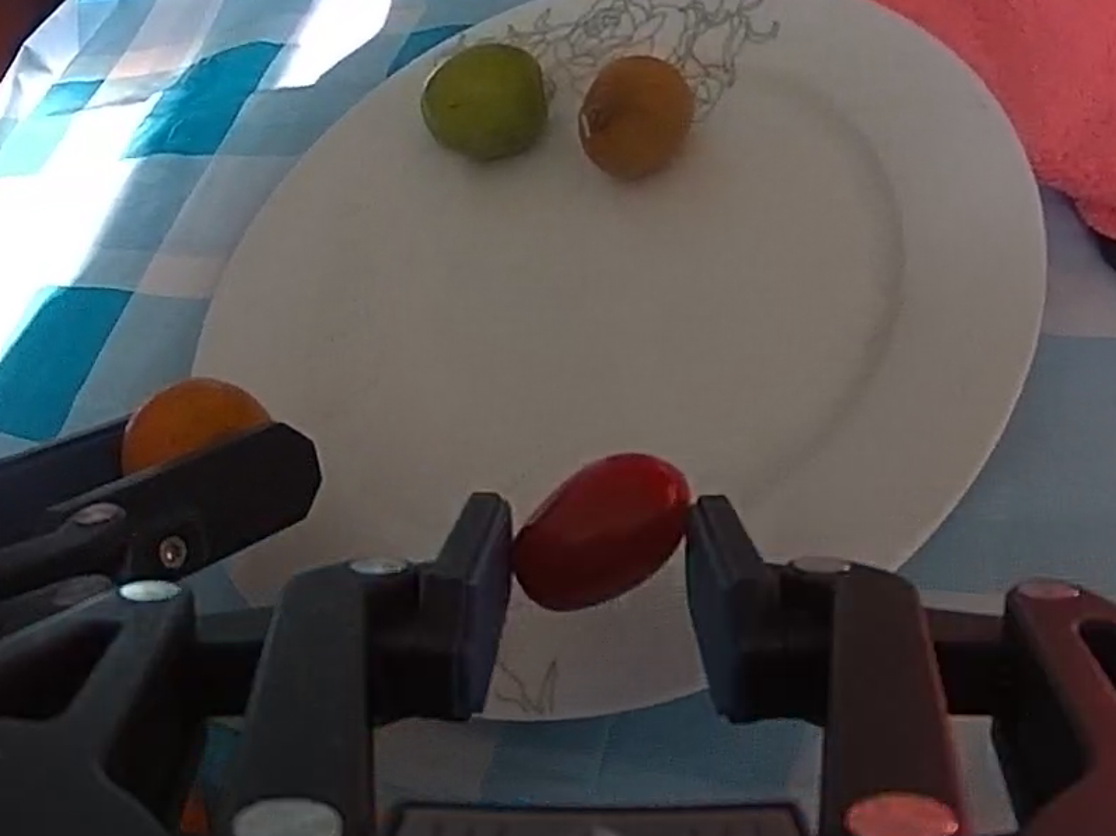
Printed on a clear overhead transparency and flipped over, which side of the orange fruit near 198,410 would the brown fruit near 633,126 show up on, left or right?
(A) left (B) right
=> (A) left
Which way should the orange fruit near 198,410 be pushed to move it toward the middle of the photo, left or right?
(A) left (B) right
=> (B) right
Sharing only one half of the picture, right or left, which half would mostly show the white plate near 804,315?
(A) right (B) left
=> (A) right
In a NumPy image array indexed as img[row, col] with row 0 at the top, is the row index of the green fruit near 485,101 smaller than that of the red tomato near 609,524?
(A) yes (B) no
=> (A) yes
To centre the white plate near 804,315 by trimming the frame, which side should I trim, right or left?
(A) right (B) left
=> (B) left
